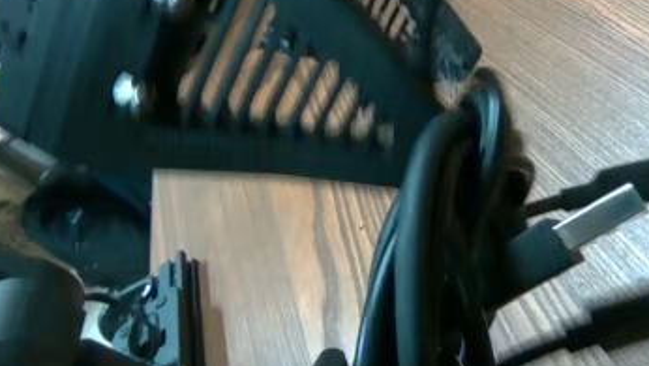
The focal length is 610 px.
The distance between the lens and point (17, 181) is 237.6 cm.
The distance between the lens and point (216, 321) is 46.0 cm.
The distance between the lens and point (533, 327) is 28.7 cm.
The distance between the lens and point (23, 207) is 237.6 cm.
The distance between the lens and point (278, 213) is 49.0 cm.
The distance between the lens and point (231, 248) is 50.5 cm.
